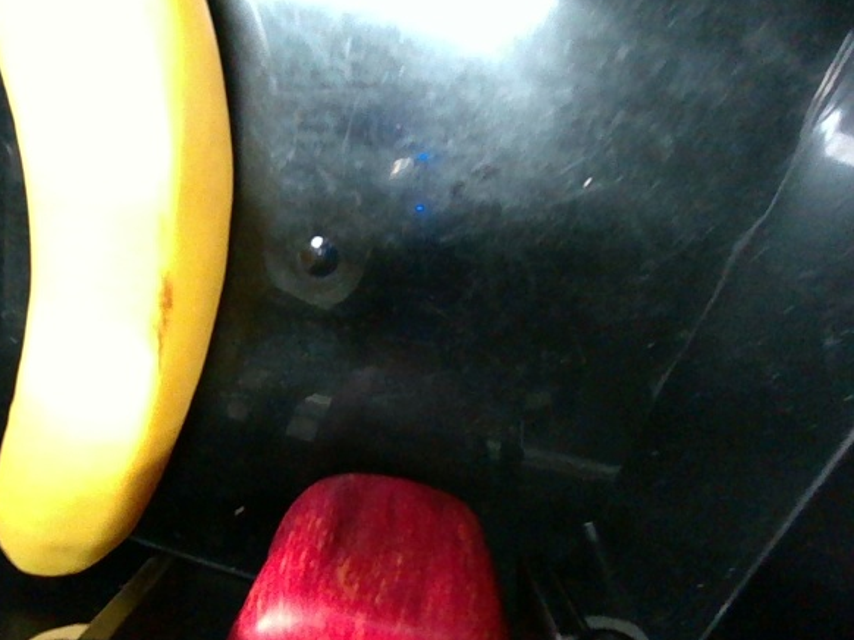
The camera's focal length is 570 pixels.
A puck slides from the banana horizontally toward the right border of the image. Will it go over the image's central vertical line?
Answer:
yes
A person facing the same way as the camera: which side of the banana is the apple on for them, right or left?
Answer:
right
